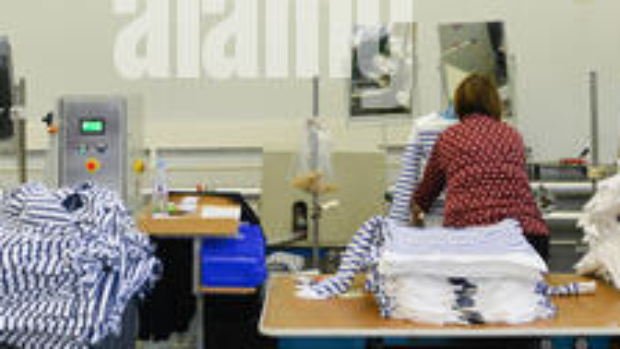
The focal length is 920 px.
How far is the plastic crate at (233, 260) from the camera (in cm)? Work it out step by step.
Endpoints: (200, 253), (266, 253)
Actual span ≈ 22.1 cm
Apparent span = 266 - 200 = 66 px
Distance from the camera = focal length × actual span / apparent span = 920 × 22.1 / 66 = 308.1 cm
